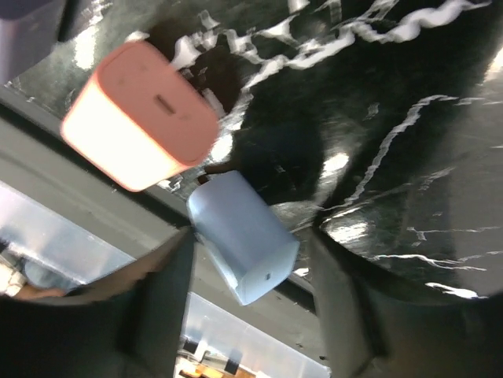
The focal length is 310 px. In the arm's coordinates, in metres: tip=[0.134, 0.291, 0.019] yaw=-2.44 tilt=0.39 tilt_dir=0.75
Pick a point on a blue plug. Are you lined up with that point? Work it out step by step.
Blue plug: at (244, 247)
Spot straight below the gripper: (250, 232)
Gap right in the picture ~ 0.004 m
Gap up in the picture ~ 0.015 m, ignoring height (the point only appears below the landing spot because of the viewpoint)
Picture right, in the arm's axes = (cos(yaw), sin(yaw)) = (cos(-2.44), sin(-2.44)) = (-0.764, -0.645)
Picture up, in the arm's axes = (-sin(yaw), cos(yaw)) = (0.645, -0.764)
Move = gap right * picture right + gap up * picture up = 0.004 * (-0.764, -0.645) + 0.015 * (0.645, -0.764) = (0.007, -0.014) m
New position = tip + move = (0.134, 0.291) + (0.007, -0.014) = (0.141, 0.277) m
Length of the move = sqrt(0.007**2 + (-0.014)**2) = 0.016 m
Lined up (within 0.02 m)? 0.016 < 0.02, so yes
